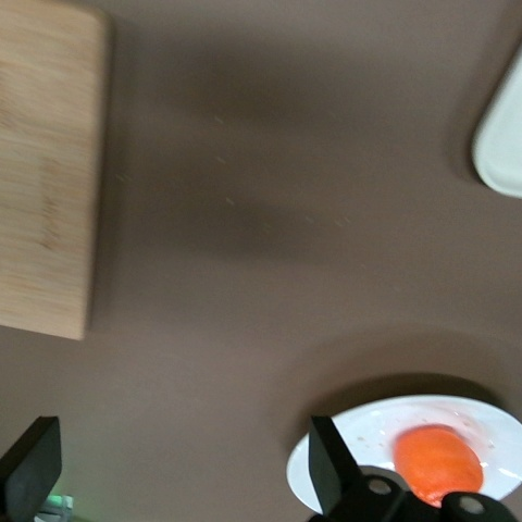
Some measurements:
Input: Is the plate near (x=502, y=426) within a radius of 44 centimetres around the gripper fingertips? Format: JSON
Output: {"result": true}
